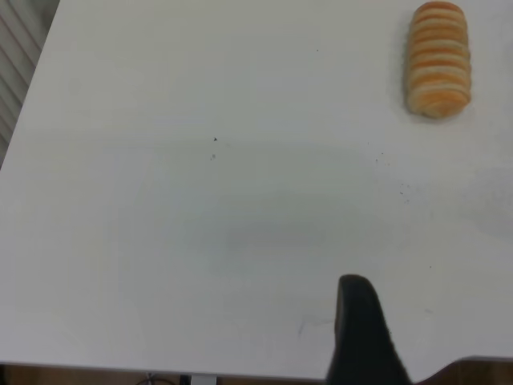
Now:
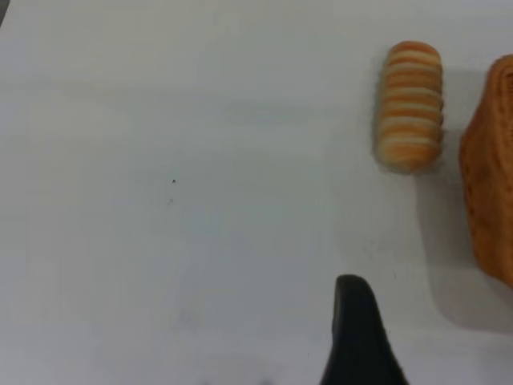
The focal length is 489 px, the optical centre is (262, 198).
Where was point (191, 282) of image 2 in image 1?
[235, 228]
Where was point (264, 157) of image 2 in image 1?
[299, 115]
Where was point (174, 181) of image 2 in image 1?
[215, 139]
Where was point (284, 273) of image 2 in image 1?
[324, 217]
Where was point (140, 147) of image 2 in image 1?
[182, 111]
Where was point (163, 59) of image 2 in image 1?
[200, 34]
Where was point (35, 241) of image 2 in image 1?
[90, 196]
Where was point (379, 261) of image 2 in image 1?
[416, 203]
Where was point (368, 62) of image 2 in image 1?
[394, 26]
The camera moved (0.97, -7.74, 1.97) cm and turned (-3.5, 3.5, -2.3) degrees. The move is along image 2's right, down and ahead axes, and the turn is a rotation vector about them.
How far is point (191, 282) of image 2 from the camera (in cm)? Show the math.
In image 1: (235, 228)
Lens distortion: small
Without the rotation = (235, 228) rotated by (3.5, -3.5, 2.3) degrees = (204, 196)
Parallax in y = 196 - 282 = -86 px
Pixels from centre = 196 - 198 = -2 px
Depth = (focal length × move down - pixels from centre × move ahead) / parallax = (489 × (-7.74) - (-2) × 1.97) / (-86) = (-3784.86 - (-3.94)) / (-86) = -3780.92 / (-86) = 44.0 cm
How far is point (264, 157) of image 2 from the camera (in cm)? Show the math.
In image 1: (299, 115)
Lens distortion: small
Without the rotation = (299, 115) rotated by (3.5, -3.5, 2.3) degrees = (273, 85)
Parallax in y = 85 - 157 = -72 px
Pixels from centre = 85 - 198 = -113 px
Depth = (focal length × move down - pixels from centre × move ahead) / parallax = (489 × (-7.74) - (-113) × 1.97) / (-72) = (-3784.86 - (-222.61)) / (-72) = -3562.25 / (-72) = 49.5 cm
